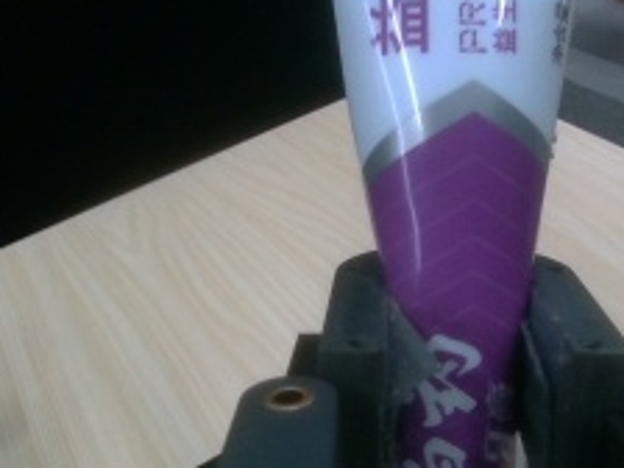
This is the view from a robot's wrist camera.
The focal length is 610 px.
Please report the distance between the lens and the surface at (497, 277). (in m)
Roughly 0.078 m

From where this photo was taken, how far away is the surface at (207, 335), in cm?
Roughly 39.5 cm

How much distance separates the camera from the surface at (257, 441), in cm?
Roughly 6.2 cm

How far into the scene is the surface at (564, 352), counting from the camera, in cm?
Roughly 7.0 cm

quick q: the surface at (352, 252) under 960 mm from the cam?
Yep

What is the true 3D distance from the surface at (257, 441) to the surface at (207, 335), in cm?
Roughly 34.1 cm

